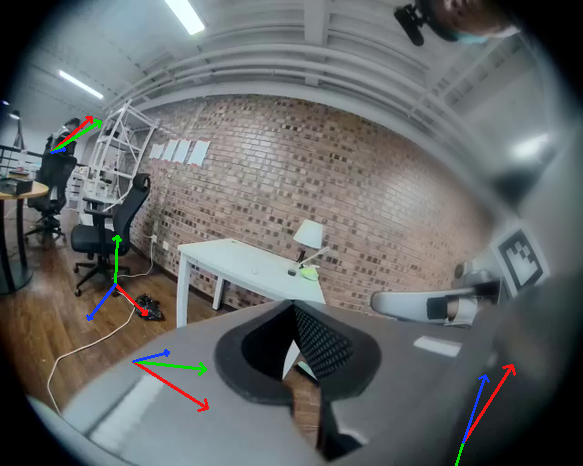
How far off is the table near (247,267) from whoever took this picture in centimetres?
70.1 cm
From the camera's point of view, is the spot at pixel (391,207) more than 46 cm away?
yes
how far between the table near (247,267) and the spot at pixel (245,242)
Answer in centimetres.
53.7 cm
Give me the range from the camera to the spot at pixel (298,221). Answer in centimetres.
116.5 cm
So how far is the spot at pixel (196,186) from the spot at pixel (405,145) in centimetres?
228.1 cm
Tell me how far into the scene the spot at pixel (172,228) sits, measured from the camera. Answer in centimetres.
125.3 cm
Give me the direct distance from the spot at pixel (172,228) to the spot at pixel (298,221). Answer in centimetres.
138.5 cm
